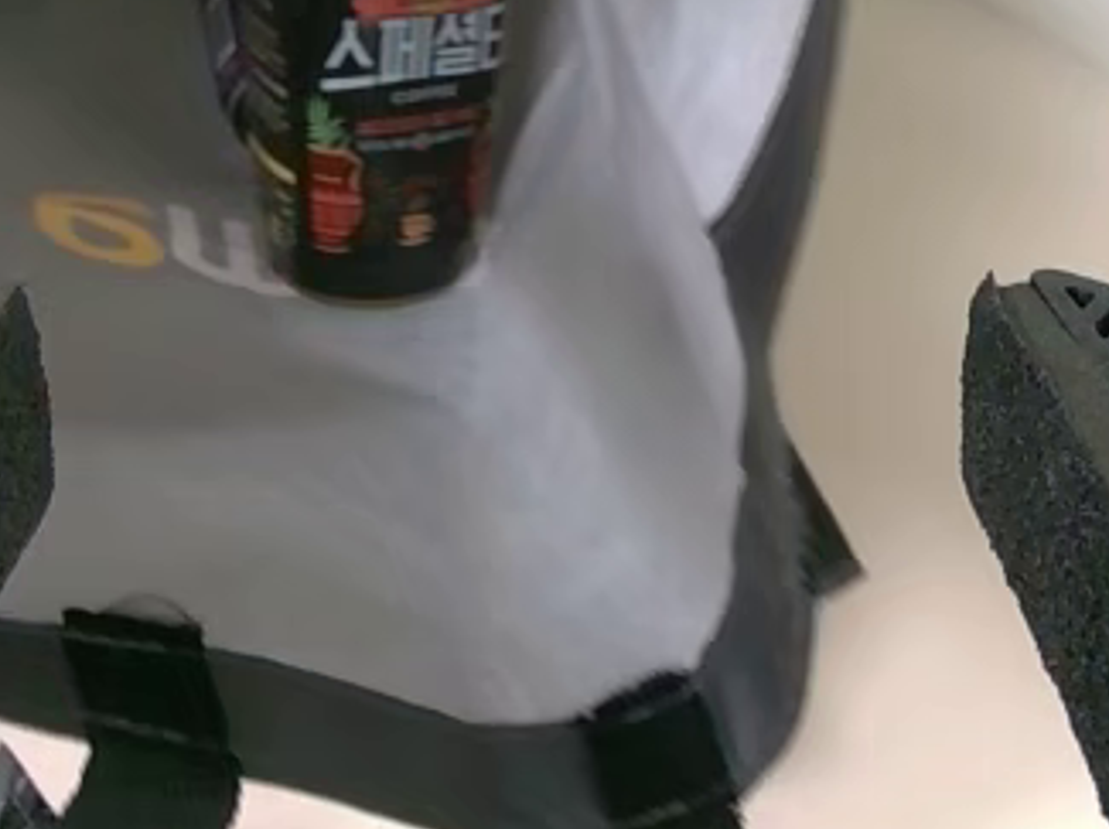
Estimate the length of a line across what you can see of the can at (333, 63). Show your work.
True size ≈ 6.9 cm
Edge pixels: (243, 63), (499, 63)
Size in pixels = 499 − 243 = 256 px
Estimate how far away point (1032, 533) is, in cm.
10.2
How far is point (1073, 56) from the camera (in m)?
0.447
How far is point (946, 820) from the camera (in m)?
0.319
